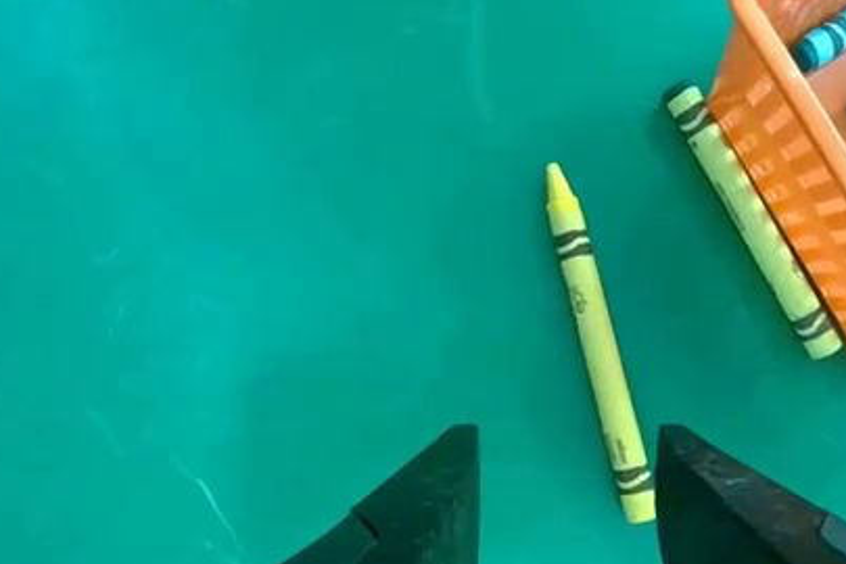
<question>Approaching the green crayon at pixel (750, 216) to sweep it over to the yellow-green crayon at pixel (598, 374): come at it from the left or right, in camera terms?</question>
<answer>Right</answer>
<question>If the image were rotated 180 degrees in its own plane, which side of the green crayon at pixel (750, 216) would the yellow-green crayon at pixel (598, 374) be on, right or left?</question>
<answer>Right</answer>
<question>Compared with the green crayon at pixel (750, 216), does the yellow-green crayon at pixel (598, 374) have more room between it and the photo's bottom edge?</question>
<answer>No</answer>
